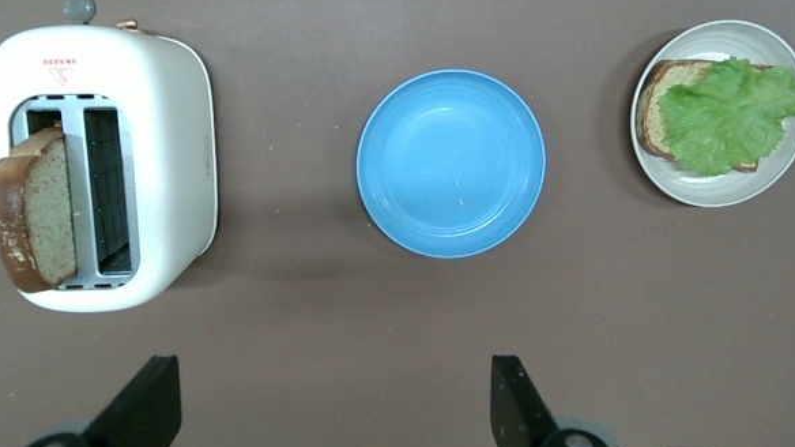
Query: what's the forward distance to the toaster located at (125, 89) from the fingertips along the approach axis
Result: Something like 23 centimeters.
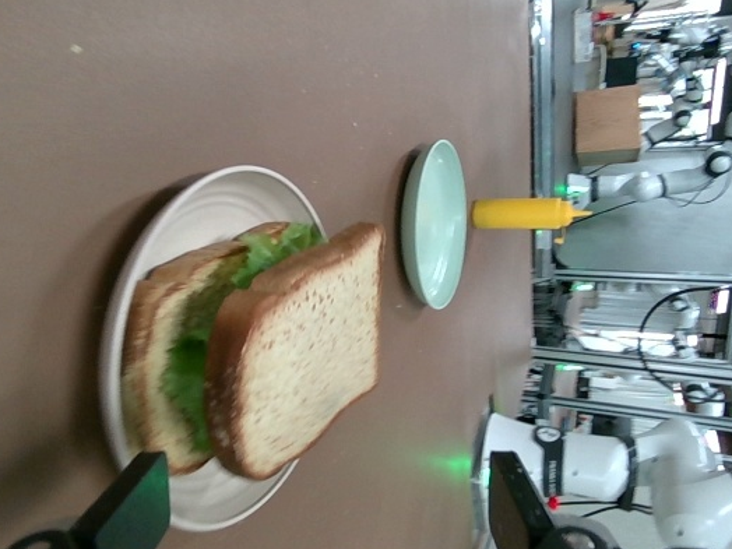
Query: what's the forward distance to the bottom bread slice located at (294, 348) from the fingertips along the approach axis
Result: Something like 11 centimeters.
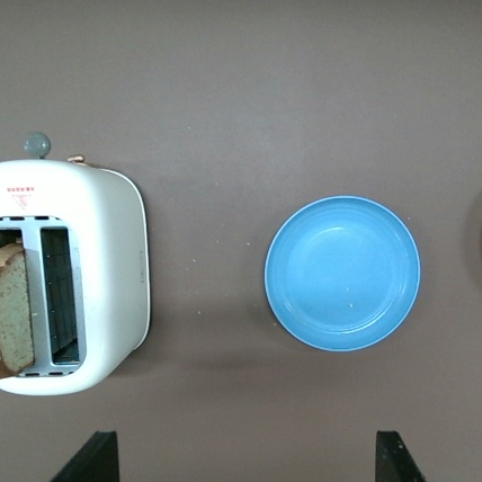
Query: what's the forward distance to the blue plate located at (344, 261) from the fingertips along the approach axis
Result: Something like 41 centimeters.
